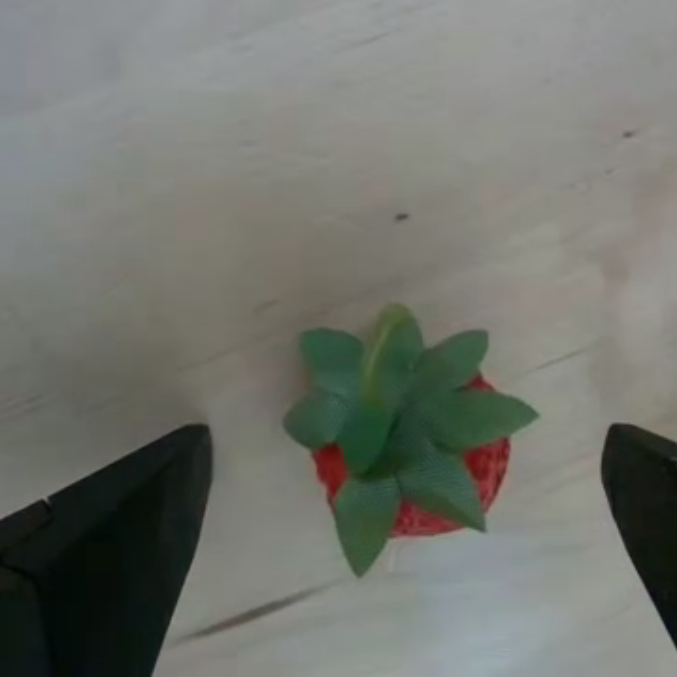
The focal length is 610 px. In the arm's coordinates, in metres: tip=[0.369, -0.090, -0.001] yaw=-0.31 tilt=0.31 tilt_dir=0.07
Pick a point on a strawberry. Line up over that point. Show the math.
Strawberry: at (410, 436)
Where the gripper would land: (390, 449)
Gap right in the picture ≈ -0.003 m
Gap up in the picture ≈ 0.009 m
Picture right, in the arm's axes = (cos(yaw), sin(yaw)) = (cos(-0.31), sin(-0.31)) = (0.952, -0.305)
Picture up, in the arm's axes = (-sin(yaw), cos(yaw)) = (0.305, 0.952)
Move = gap right × picture right + gap up × picture up = -0.003 × (0.952, -0.305) + 0.009 × (0.305, 0.952) = (0.000, 0.009) m
Target = tip + move = (0.369, -0.090) + (0.000, 0.009) = (0.369, -0.081) m
Length of the move = √(0.000² + 0.009²) = 0.009 m
Lined up to begin with (within 0.02 m)? 0.009 < 0.02, so yes
